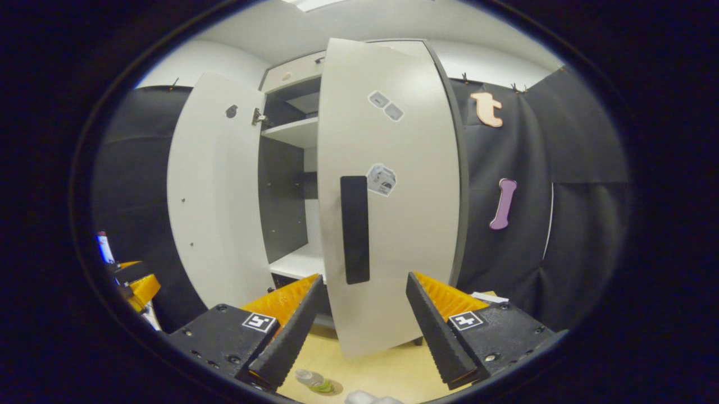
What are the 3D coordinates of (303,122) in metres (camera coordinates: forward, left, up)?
(0.389, 0.139, 0.236)

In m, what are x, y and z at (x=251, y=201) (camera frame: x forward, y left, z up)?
(0.401, 0.276, 0.015)

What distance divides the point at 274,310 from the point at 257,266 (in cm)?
40.9

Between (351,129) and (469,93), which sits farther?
(469,93)

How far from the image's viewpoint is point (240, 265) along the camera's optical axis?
0.345 m

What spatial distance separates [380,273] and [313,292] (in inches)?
8.34

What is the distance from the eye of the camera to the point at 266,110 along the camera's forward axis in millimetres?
405

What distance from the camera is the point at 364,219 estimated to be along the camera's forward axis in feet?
0.943

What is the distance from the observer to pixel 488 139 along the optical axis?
0.702 metres

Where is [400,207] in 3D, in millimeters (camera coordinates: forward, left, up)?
(294, -68, -3)

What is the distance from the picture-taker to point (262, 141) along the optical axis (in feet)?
1.382

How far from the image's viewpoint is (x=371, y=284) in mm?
306

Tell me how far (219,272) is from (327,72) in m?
0.513

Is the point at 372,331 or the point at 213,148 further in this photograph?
the point at 372,331

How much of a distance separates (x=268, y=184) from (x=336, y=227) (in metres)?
0.315

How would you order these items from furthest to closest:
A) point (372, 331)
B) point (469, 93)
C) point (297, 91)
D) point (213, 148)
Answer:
1. point (469, 93)
2. point (297, 91)
3. point (372, 331)
4. point (213, 148)

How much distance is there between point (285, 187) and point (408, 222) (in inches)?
16.99

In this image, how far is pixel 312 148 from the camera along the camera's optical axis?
2.219 feet

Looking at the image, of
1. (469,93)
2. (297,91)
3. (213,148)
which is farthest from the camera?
(469,93)

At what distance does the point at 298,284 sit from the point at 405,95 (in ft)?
1.189

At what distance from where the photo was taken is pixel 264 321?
0.205 ft

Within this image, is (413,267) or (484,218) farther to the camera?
(484,218)

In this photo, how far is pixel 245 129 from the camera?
346 mm
